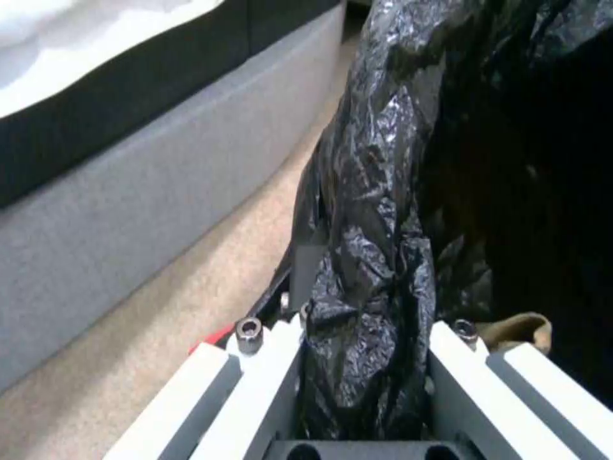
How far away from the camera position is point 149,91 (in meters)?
0.38

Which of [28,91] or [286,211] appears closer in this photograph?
[28,91]

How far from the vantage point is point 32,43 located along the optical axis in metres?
0.23

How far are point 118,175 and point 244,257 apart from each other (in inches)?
8.31

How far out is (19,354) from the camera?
0.37m

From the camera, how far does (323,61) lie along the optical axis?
782 mm

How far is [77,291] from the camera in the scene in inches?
15.52

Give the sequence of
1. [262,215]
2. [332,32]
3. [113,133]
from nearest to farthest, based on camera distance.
[113,133] → [262,215] → [332,32]

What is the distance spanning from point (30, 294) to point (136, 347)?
12.6 cm

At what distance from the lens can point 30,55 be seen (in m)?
0.23

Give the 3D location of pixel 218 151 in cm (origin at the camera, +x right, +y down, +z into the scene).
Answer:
(-14.4, -9.8, 50.6)

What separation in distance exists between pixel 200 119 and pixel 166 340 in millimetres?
241

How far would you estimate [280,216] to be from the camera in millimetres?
593

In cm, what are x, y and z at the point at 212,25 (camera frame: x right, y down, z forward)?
(-13.2, -21.4, 42.9)

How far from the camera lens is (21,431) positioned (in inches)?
14.04

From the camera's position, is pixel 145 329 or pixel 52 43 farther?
pixel 145 329

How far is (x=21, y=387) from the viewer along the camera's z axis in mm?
381

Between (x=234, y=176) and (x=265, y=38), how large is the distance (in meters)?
0.20

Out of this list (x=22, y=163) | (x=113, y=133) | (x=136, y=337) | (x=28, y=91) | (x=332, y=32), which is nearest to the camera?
(x=28, y=91)

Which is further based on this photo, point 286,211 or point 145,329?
point 286,211

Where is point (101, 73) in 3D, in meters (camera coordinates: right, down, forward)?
(-0.211, -0.122, 0.318)

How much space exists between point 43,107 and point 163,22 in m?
0.13

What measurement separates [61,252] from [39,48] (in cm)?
19.4
